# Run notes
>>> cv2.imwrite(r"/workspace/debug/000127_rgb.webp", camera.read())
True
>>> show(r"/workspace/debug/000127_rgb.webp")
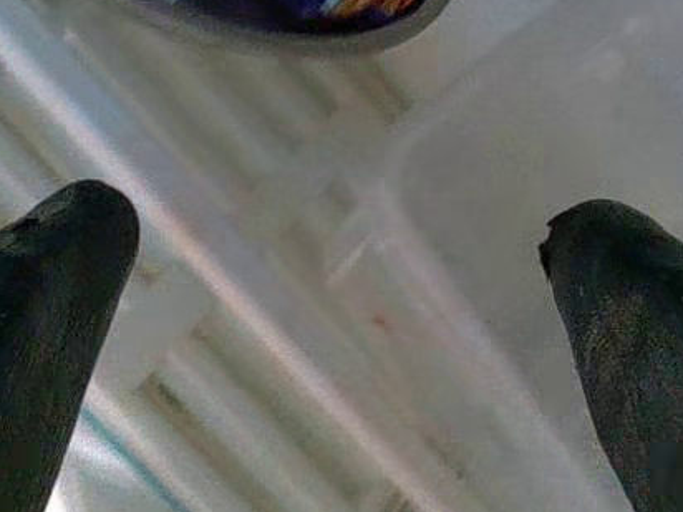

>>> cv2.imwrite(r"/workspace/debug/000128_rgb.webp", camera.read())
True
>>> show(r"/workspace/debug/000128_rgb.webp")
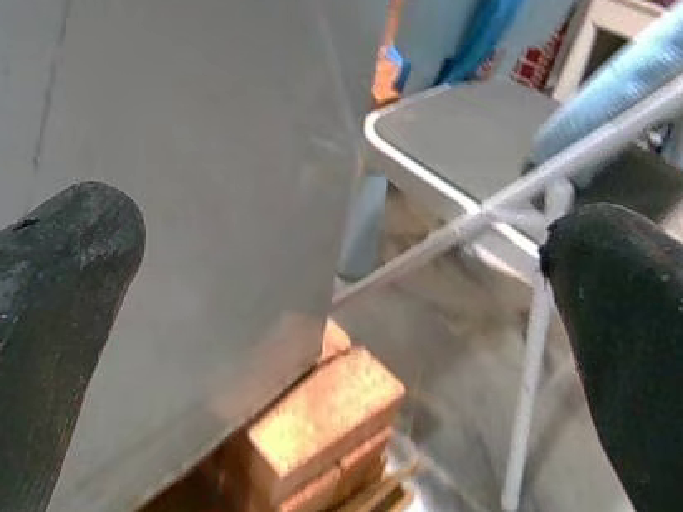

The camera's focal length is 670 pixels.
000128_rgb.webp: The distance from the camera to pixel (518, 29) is 106.3 centimetres.
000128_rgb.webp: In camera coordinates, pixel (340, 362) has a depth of 88.6 centimetres.
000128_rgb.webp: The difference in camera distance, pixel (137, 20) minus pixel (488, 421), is -73.5 centimetres.
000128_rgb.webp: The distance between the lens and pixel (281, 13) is 46.1 centimetres.
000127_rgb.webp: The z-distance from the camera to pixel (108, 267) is 9.1 centimetres.
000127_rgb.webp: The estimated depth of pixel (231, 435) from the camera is 29.9 centimetres.
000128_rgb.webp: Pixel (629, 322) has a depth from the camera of 8.6 centimetres.
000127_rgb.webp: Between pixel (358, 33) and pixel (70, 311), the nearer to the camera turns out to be pixel (70, 311).
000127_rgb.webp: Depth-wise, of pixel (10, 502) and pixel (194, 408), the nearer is pixel (10, 502).
